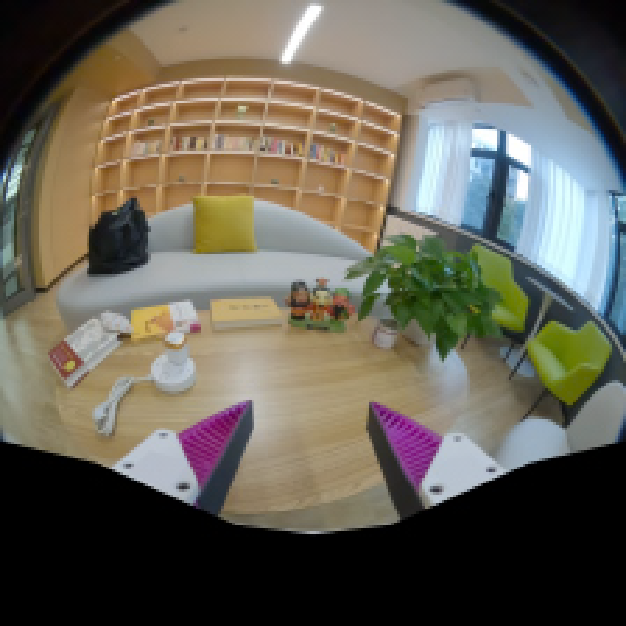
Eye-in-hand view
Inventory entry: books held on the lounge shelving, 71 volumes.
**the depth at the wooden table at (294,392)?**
486 mm

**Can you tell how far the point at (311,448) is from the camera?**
372 mm

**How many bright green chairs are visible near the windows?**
There are two bright green chairs.

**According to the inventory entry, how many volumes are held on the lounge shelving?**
The inventory entry lists 71 volumes.

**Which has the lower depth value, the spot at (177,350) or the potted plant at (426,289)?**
The spot at (177,350)

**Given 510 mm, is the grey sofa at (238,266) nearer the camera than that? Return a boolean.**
False

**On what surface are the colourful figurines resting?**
A light wooden table

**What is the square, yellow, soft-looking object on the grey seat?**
A cushion

